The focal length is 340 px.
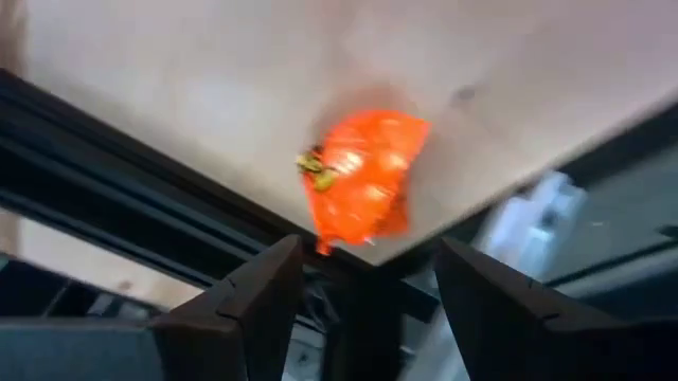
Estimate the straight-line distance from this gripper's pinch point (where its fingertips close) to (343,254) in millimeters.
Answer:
80

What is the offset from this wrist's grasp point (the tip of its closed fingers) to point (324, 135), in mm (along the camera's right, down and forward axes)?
(-17, -42, 27)

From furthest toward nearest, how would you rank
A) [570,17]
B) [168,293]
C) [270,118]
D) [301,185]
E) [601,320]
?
[168,293]
[301,185]
[270,118]
[570,17]
[601,320]

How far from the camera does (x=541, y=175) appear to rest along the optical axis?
0.138 m

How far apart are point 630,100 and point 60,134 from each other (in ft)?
0.689

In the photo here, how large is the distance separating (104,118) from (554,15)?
167 millimetres

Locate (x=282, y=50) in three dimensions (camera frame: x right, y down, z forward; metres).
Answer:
(-0.019, -0.047, 0.113)

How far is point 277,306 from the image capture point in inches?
2.89

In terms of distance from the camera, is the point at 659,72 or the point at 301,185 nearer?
the point at 659,72

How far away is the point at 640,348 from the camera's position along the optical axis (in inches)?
1.65

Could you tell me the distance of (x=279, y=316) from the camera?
7.6cm

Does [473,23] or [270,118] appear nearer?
[473,23]

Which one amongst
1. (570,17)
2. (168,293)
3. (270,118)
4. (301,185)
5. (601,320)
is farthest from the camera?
(168,293)

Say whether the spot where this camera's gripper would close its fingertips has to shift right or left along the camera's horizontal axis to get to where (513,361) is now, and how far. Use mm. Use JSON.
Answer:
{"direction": "right", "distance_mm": 23}

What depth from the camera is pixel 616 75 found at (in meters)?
0.108

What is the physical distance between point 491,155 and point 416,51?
54 millimetres

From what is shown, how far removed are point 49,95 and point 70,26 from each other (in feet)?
0.121

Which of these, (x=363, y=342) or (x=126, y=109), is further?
(x=363, y=342)

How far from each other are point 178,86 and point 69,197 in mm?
86

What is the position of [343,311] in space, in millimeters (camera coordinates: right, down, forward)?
(1, 60, 173)

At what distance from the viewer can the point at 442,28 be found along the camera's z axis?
0.337ft

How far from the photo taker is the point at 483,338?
0.077 metres

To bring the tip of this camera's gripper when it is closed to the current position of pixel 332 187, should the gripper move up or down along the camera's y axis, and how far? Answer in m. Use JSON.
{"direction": "up", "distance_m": 0.021}

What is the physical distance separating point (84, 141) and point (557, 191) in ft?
0.633

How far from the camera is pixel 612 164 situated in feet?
0.436

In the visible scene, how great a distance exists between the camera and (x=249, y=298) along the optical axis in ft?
0.214

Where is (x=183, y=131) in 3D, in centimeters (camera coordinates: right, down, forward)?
(-6.5, -2.6, 14.2)
